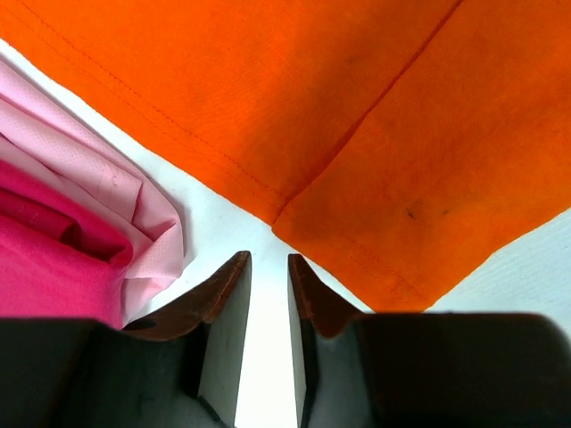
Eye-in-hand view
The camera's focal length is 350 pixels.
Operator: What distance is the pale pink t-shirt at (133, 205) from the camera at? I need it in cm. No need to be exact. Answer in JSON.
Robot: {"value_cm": 18}
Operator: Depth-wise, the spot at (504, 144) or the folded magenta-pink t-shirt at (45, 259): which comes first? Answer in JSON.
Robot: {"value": "spot at (504, 144)"}
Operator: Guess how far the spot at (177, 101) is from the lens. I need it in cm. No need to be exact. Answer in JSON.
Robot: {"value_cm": 15}
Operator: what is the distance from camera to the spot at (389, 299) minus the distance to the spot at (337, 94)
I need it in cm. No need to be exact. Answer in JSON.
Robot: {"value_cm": 4}
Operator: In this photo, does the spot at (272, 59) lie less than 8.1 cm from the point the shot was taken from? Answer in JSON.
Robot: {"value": false}
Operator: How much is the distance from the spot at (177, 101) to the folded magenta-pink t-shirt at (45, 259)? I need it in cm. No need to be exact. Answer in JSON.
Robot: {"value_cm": 9}
